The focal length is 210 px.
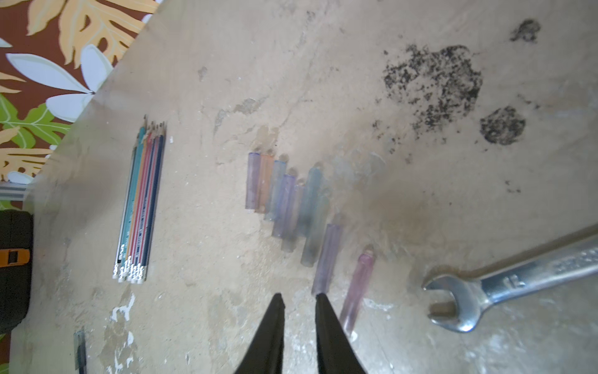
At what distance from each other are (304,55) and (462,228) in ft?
0.541

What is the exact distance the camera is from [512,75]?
0.112 meters

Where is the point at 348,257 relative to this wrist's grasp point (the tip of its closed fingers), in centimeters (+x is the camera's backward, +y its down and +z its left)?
(-4.7, -0.6, -3.4)

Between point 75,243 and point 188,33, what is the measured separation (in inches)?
15.58

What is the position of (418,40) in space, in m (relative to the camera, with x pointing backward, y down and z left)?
(-0.137, -0.089, -0.079)

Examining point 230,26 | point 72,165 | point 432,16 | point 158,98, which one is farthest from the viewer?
point 72,165

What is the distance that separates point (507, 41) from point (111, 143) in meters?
0.490

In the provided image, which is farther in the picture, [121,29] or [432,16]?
[121,29]

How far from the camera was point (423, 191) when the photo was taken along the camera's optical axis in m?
0.125

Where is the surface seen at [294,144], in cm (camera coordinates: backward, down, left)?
(-17.4, -3.2, 0.3)

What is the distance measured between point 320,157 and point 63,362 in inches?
20.71

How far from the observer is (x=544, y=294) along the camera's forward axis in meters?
0.097

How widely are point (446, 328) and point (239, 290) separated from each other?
14.9cm

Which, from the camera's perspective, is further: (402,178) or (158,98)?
(158,98)

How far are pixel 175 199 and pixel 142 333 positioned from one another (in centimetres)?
15.1

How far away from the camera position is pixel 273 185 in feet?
0.566

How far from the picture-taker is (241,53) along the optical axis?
0.720ft

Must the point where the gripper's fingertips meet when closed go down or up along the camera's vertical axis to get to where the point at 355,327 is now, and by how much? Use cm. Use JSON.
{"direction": "down", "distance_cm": 3.4}

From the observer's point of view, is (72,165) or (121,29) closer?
(121,29)

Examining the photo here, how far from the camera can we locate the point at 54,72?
1.323ft

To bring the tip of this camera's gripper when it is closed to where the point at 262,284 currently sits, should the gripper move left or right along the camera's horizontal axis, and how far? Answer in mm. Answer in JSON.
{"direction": "left", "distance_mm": 29}

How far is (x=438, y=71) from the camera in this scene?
5.09 inches

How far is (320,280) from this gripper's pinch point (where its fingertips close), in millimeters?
58

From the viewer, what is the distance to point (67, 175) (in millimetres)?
443

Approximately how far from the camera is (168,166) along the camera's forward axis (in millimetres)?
260

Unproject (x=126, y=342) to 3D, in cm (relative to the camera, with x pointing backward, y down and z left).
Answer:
(-26.0, 18.1, 21.3)

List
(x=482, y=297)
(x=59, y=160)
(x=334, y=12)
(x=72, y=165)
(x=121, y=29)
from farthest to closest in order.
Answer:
(x=59, y=160) > (x=72, y=165) > (x=121, y=29) > (x=334, y=12) > (x=482, y=297)
